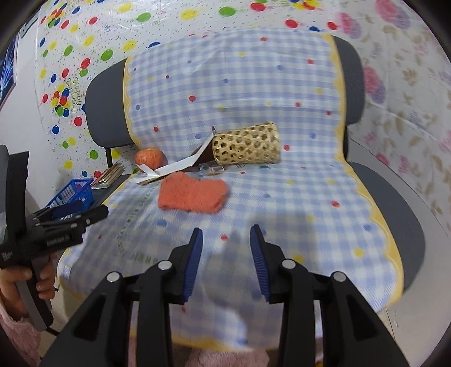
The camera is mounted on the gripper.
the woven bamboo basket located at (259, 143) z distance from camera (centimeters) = 33.5
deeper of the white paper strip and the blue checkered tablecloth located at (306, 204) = white paper strip
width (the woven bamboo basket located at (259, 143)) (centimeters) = 7.4
